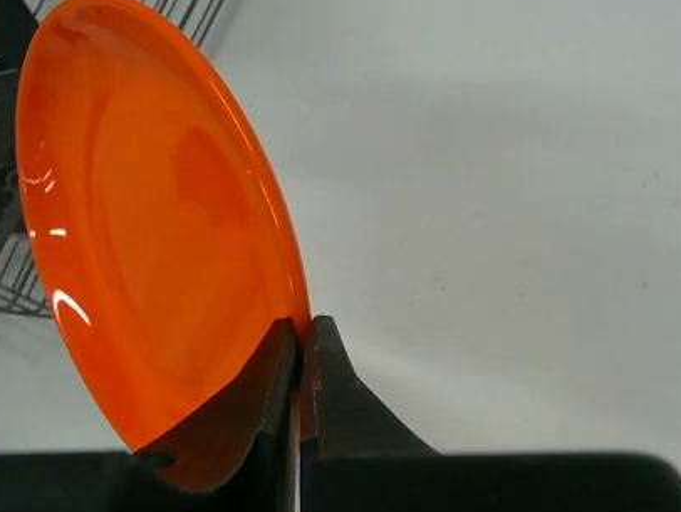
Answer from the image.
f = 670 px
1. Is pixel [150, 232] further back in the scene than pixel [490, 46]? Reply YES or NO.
NO
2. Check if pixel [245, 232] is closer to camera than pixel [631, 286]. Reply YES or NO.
YES
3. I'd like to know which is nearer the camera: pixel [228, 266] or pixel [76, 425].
pixel [228, 266]
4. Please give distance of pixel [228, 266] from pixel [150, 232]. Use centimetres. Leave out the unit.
3.9
